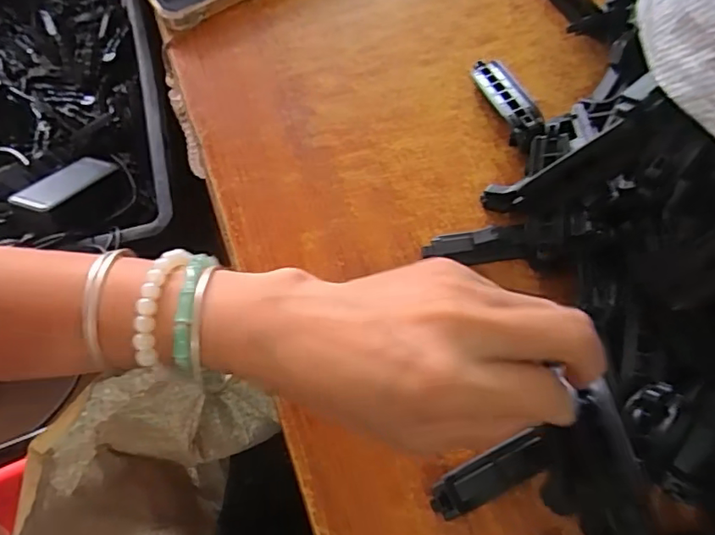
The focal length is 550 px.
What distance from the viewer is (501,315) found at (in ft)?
0.617

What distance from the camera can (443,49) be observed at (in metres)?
0.351

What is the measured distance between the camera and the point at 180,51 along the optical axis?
35.2 centimetres

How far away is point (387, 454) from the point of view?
0.824 feet

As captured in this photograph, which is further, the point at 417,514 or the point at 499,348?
the point at 417,514

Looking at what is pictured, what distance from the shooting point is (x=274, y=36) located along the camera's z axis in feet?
1.174

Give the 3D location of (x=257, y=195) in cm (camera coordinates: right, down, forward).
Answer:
(-5.6, -4.1, 30.8)

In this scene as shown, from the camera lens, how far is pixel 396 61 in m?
0.346

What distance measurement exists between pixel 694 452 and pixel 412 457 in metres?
0.116

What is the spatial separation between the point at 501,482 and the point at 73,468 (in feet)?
0.747

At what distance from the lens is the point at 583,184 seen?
260 millimetres

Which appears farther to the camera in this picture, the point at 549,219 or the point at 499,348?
the point at 549,219

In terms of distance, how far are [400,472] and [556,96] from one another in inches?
9.41

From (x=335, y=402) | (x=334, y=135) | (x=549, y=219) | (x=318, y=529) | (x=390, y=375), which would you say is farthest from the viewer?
(x=334, y=135)

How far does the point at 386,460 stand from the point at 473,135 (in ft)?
0.623

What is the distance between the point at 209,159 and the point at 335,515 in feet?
0.659

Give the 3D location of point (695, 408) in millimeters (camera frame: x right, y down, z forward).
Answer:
(141, 59, 229)

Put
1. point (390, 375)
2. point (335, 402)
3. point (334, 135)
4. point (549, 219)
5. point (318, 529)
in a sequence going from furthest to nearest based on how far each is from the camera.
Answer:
point (334, 135) → point (549, 219) → point (318, 529) → point (335, 402) → point (390, 375)

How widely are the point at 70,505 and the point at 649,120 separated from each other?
347 millimetres

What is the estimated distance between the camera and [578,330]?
0.186 meters

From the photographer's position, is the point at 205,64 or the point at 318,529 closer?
the point at 318,529

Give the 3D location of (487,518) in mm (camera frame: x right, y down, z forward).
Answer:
(57, 109, 239)

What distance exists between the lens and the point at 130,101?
0.749 m
